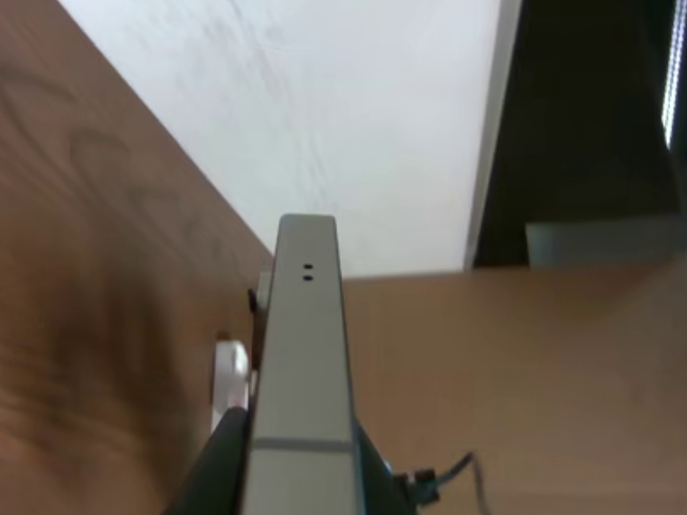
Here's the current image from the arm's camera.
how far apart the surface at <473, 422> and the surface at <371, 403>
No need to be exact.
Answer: Straight line: 0.19 metres.
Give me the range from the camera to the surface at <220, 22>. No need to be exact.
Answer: The surface at <220, 22> sits about 0.46 metres away.
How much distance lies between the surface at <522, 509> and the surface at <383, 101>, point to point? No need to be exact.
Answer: Around 0.74 metres, point to point.
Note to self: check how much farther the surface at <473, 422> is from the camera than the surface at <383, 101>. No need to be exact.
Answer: It's 0.44 metres deeper.
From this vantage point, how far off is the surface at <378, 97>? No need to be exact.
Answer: That's 0.58 metres.
